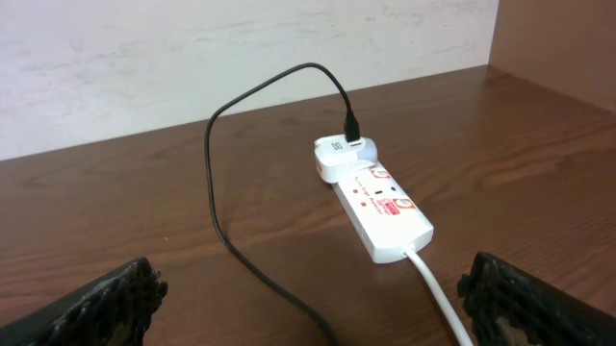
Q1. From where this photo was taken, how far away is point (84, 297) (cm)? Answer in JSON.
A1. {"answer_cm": 7.0}

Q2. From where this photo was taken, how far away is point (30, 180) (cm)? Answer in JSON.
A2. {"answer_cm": 49.9}

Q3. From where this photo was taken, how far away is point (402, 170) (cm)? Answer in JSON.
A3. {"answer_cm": 39.8}

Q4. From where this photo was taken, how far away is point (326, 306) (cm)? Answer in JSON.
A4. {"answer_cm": 25.5}

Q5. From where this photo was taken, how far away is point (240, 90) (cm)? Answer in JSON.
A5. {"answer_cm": 58.1}

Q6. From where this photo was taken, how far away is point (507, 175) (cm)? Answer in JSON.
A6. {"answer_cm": 36.9}

